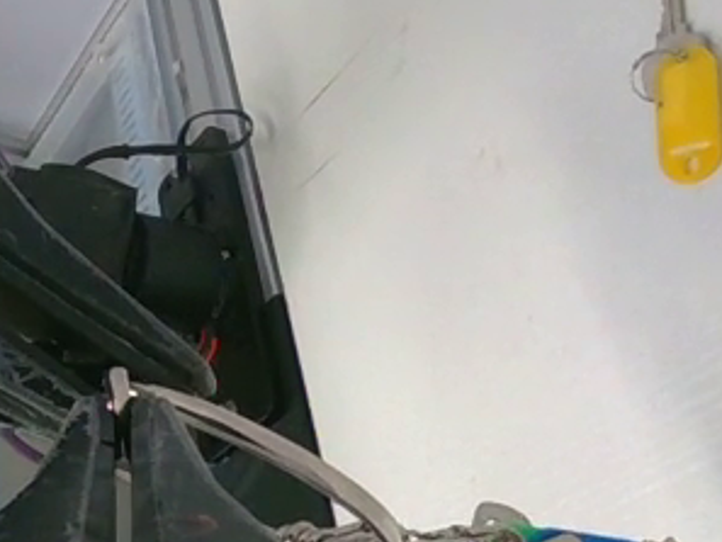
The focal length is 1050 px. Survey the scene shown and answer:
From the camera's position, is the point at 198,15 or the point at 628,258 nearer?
the point at 628,258

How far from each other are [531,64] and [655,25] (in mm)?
55

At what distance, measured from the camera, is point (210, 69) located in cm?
65.8

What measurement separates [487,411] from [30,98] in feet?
1.922

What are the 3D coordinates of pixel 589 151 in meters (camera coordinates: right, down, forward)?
(0.082, -0.045, 0.422)

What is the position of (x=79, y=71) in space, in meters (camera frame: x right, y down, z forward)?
(-0.231, -0.165, 0.839)

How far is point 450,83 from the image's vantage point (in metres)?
0.487

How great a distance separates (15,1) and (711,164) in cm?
57.3

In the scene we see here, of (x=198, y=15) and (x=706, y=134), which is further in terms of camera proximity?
(x=198, y=15)

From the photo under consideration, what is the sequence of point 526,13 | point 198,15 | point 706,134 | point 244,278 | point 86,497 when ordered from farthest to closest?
point 198,15
point 244,278
point 526,13
point 706,134
point 86,497

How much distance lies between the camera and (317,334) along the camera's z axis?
528 millimetres

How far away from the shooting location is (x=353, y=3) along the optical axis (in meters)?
0.559

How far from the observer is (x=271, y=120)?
59.8cm

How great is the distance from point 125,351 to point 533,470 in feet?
0.887

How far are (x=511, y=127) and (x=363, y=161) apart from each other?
0.304ft

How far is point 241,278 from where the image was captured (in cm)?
57.8

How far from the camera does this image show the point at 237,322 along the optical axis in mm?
571

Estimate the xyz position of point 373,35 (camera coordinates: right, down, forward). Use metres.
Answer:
(0.003, -0.118, 0.539)

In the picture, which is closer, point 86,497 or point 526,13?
point 86,497

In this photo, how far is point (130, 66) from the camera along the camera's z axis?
0.757 metres

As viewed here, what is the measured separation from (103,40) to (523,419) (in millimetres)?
524

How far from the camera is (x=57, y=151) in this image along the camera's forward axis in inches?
33.21

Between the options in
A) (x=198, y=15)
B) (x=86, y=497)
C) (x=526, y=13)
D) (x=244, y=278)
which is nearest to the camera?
(x=86, y=497)
